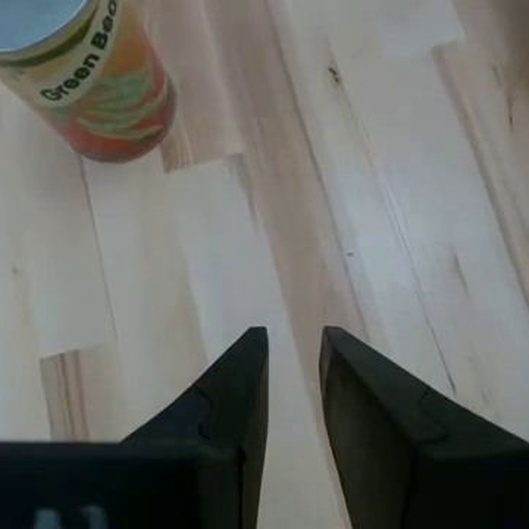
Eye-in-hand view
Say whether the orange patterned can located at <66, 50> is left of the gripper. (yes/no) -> yes
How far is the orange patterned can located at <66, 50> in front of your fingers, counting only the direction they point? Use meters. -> 0.096m
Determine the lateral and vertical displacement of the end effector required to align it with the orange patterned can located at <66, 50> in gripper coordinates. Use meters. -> 0.079m to the left, 0.070m up
